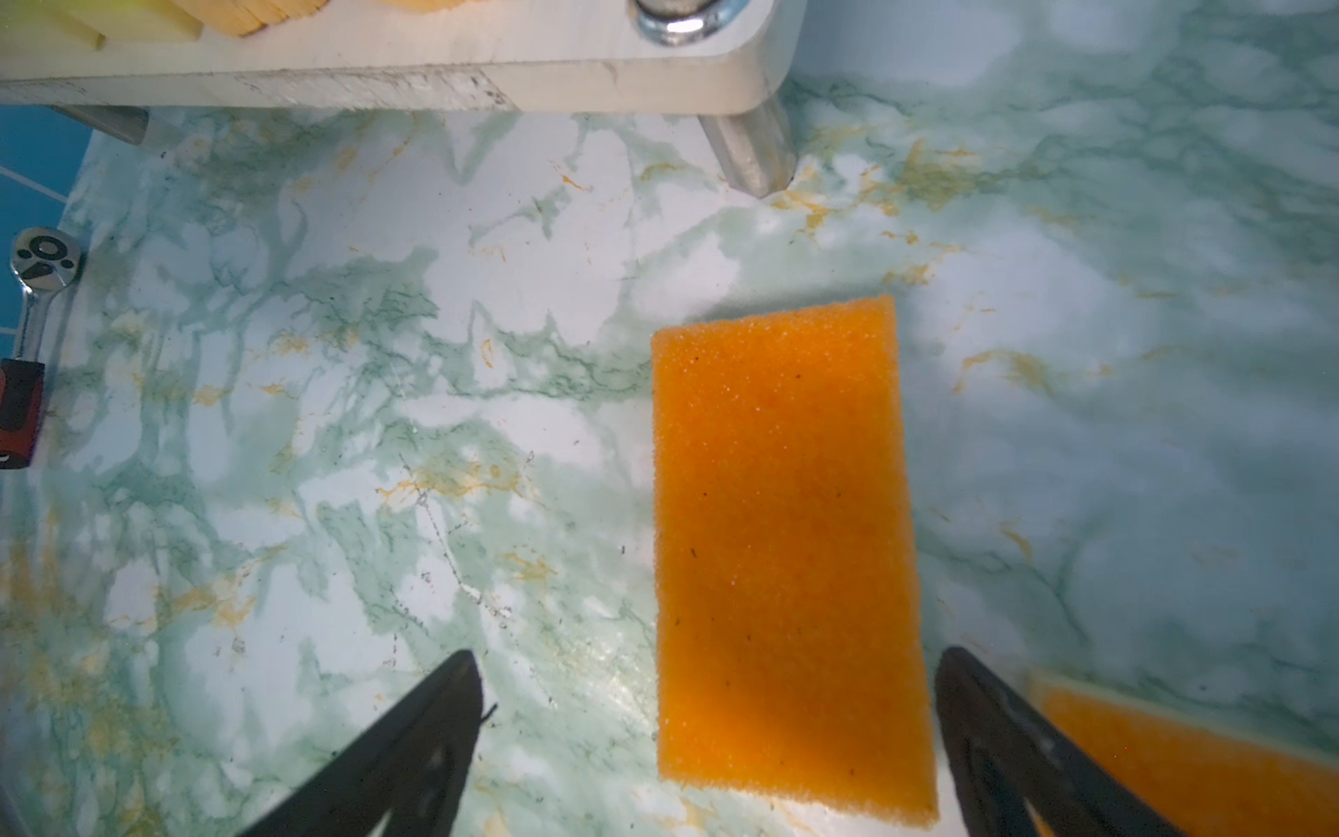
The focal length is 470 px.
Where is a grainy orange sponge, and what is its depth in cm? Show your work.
Position in the image: (788, 588)
Edges: (656, 582), (915, 560)
Span in the image = √((915 - 656)² + (582 - 560)²) = 260 px
True span ≈ 6.5 cm
Depth = focal length × true span / span in the image = 470 × 6.5 / 260 = 11.8 cm
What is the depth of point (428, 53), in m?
0.125
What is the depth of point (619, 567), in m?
0.157
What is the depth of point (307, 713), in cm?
19.6
